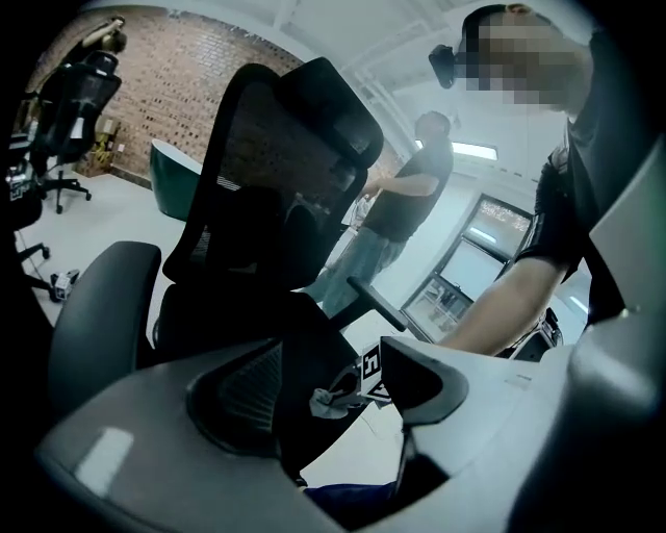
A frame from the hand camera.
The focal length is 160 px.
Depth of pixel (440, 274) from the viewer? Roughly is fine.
8 feet
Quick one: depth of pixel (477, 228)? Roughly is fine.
7 feet
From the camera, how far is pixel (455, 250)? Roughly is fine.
8 feet
